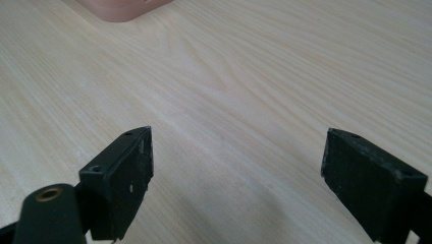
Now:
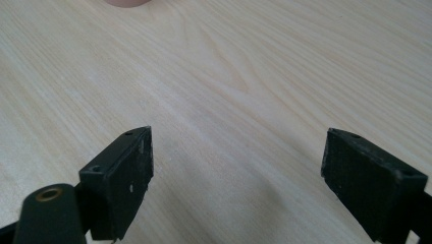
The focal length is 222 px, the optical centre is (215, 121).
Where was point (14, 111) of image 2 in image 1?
[14, 115]
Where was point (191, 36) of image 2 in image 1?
[173, 44]
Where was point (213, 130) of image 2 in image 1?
[191, 125]
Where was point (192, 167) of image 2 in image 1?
[170, 158]
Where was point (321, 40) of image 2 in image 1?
[297, 41]
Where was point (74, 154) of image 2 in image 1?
[64, 150]
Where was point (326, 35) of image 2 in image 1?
[303, 36]
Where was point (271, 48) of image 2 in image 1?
[249, 51]
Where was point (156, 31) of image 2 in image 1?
[142, 41]
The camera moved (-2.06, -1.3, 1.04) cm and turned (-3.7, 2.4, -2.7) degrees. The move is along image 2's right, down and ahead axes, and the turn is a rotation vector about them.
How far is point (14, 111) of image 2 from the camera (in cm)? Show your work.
In image 1: (14, 115)
Lens distortion: small
With the camera's turn undone = (14, 115) rotated by (3.7, -2.4, 2.7) degrees = (-4, 90)
Parallax in y = 90 - 111 = -21 px
Pixels from centre = 90 - 121 = -31 px
Depth = (focal length * move down - pixels from centre * move ahead) / parallax = (222 * (-1.3) - (-31) * 1.04) / (-21) = (-288.6 - (-32.24)) / (-21) = -256.36 / (-21) = 12.2 cm
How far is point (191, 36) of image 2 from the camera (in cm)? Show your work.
In image 1: (173, 44)
Lens distortion: small
With the camera's turn undone = (173, 44) rotated by (3.7, -2.4, 2.7) degrees = (166, 25)
Parallax in x = 166 - 191 = -25 px
Pixels from centre = 166 - 215 = -49 px
Depth = (focal length * move right - pixels from centre * move ahead) / parallax = (222 * (-2.06) - (-49) * 1.04) / (-25) = (-457.32 - (-50.96)) / (-25) = -406.36 / (-25) = 16.3 cm
